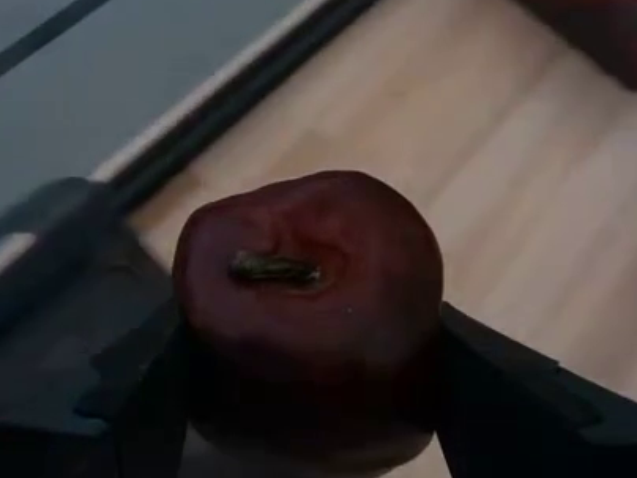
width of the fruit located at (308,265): 2 in
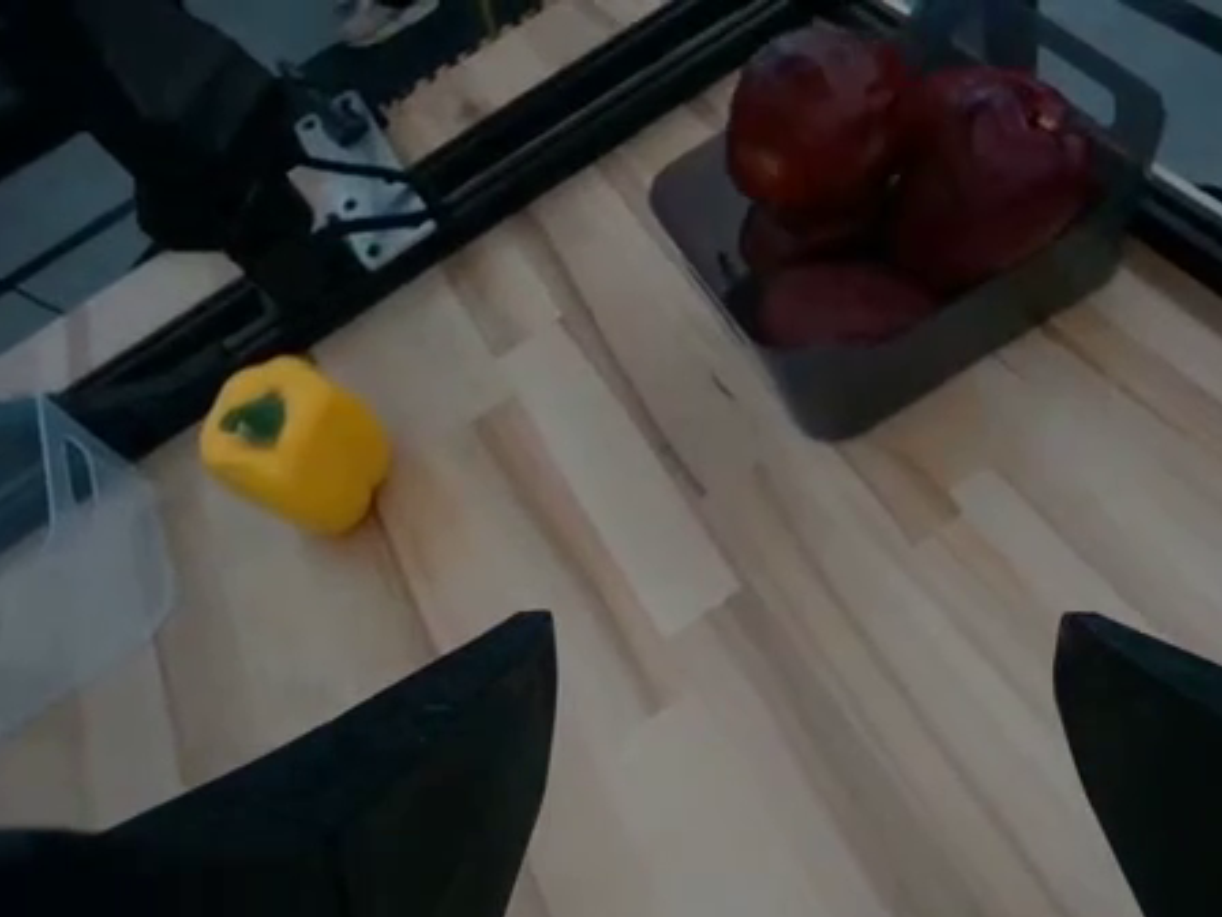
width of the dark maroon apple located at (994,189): 3 in
